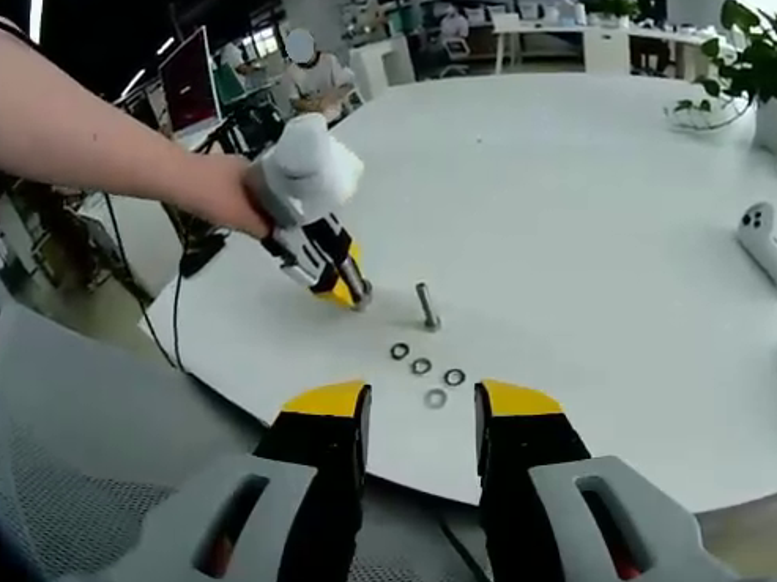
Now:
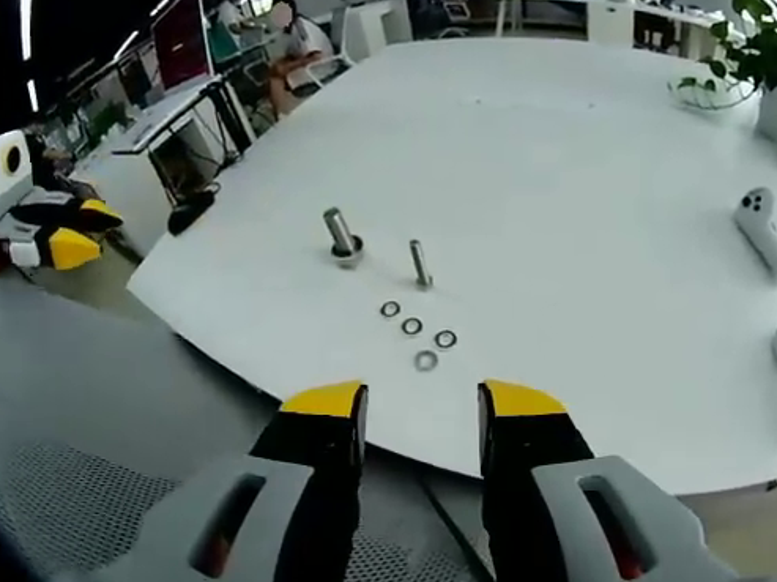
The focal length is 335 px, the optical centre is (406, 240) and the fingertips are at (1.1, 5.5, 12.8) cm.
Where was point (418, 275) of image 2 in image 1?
[426, 316]
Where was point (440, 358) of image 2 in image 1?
[449, 396]
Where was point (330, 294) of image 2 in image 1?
[340, 336]
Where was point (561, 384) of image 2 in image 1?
[568, 400]
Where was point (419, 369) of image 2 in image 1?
[429, 406]
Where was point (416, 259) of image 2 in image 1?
[424, 301]
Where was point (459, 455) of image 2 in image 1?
[469, 487]
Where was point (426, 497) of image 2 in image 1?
[439, 528]
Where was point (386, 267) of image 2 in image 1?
[395, 310]
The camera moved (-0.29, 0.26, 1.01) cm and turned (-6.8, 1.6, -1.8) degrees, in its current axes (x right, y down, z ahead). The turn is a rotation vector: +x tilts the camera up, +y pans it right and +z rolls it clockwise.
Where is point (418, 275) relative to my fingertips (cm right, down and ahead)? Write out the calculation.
Match in image 1: (426, 316)
Lens distortion: small
Without the rotation = (426, 316) rotated by (6.8, -1.6, 1.8) degrees = (415, 275)
Parallax in x = 415 - 418 = -3 px, too small to triangulate
Estimated depth: about 31.4 cm
Right of the camera = (x - centre x) * depth / focal length = (418 - 406) * 31.4 / 335 = 1.1 cm
Down from the camera = (y - centre y) * depth / focal length = (275 - 240) * 31.4 / 335 = 3.3 cm
From the fingertips = (right, down, depth) - fingertips = (1.1, 3.3, 31.4) - (1.1, 5.5, 12.8) = (0.0, -2.2, 18.6) cm
Would the fingertips close on that exact spot? no
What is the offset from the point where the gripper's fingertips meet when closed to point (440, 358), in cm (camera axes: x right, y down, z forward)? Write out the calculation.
Match in image 1: (449, 396)
Lens distortion: small
Without the rotation = (449, 396) rotated by (6.8, -1.6, 1.8) degrees = (434, 351)
Parallax in y = 351 - 358 = -7 px, too small to triangulate
Estimated depth: about 26.6 cm
Right of the camera: about 2.8 cm
Down from the camera: about 9.9 cm
From the fingertips = (right, down, depth) - fingertips = (2.8, 9.9, 26.6) - (1.1, 5.5, 12.8) = (1.7, 4.4, 13.8) cm
Would the fingertips close on that exact spot? no
